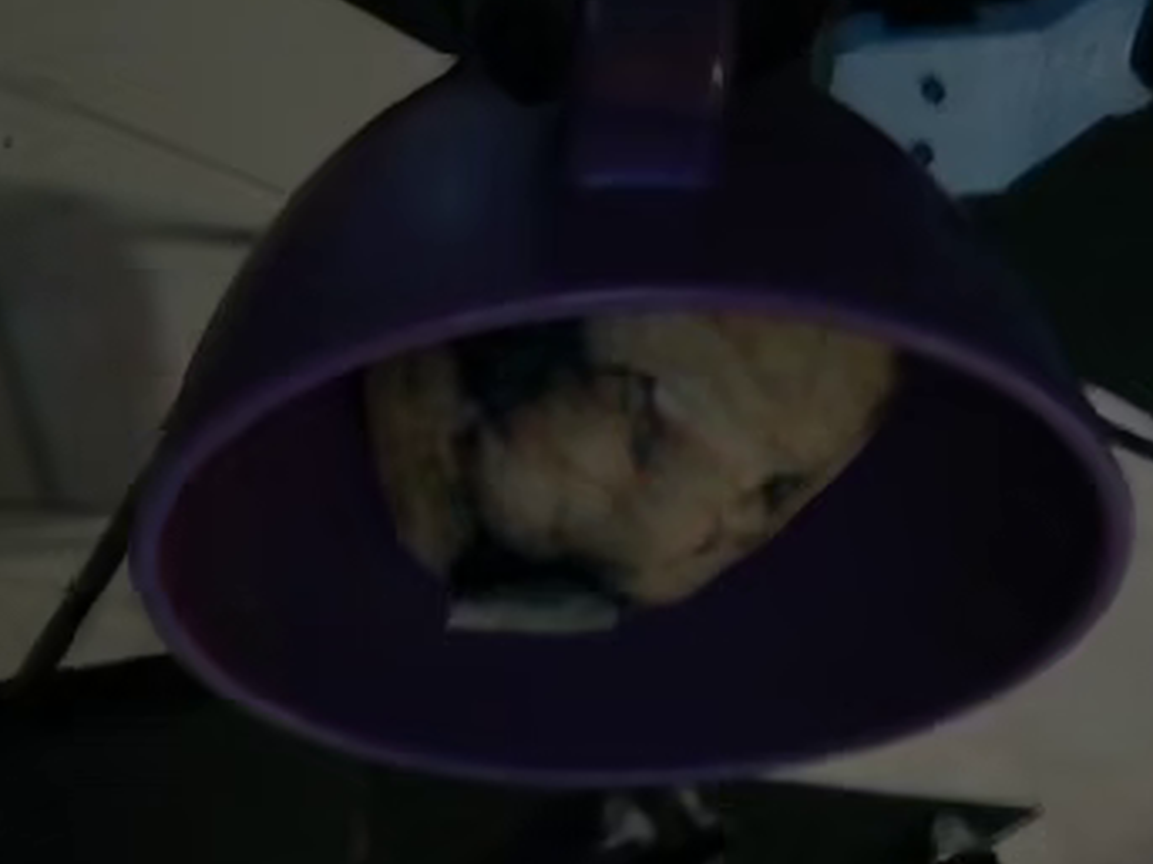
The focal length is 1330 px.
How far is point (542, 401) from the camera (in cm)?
12.7
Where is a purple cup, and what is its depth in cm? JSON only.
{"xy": [956, 559], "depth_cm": 14.1}
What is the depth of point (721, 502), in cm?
12.8
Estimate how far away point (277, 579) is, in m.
0.147
